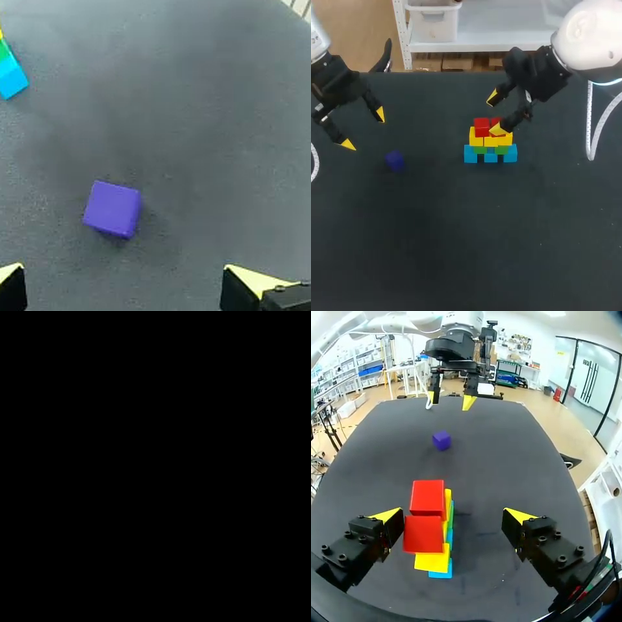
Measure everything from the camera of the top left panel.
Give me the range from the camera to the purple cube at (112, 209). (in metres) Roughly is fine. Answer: roughly 0.17 meters
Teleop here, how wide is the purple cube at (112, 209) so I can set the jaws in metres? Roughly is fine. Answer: roughly 0.04 meters
